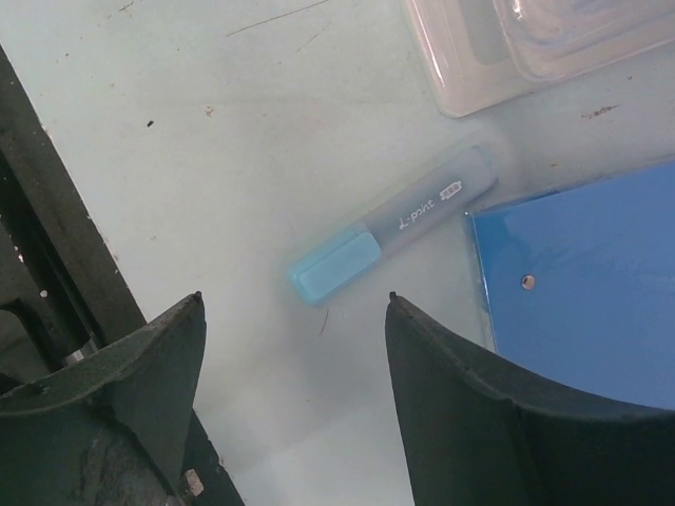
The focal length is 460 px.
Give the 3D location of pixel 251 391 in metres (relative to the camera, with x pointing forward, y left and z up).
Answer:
(0.230, 0.044, -0.071)

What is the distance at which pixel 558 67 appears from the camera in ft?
0.829

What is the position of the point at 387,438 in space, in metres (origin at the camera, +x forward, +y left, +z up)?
(0.250, -0.027, -0.101)

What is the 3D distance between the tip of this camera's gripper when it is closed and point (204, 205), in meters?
0.092

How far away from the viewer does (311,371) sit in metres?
0.236

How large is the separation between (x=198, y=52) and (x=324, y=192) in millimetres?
89

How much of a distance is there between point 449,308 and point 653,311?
0.116 m

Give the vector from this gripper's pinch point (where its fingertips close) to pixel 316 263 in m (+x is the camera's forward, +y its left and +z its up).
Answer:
(0.068, -0.004, 0.012)

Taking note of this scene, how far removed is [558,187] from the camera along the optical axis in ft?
0.850

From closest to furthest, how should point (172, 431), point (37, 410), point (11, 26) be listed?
1. point (37, 410)
2. point (172, 431)
3. point (11, 26)

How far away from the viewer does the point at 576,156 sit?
0.855 ft

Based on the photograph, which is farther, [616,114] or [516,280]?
[616,114]

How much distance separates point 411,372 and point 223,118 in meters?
0.154

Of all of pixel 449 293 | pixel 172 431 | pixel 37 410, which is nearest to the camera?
pixel 37 410

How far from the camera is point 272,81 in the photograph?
0.217m

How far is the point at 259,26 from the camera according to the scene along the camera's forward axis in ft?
0.699

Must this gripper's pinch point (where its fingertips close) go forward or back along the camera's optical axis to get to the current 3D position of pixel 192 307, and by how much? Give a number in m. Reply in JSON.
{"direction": "back", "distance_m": 0.021}

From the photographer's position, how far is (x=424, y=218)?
229 mm

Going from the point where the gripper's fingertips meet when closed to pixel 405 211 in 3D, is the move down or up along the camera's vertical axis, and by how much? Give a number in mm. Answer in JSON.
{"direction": "up", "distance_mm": 37}

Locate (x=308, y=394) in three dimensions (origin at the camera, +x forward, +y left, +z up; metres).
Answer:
(0.237, 0.016, -0.074)

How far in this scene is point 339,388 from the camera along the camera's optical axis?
0.790 ft

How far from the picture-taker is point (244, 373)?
0.748 ft

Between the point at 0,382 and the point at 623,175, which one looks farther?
the point at 623,175

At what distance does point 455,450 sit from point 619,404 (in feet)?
0.093

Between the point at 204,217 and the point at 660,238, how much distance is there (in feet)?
0.810

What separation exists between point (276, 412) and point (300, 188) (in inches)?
4.58

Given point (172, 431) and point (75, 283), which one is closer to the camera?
point (172, 431)
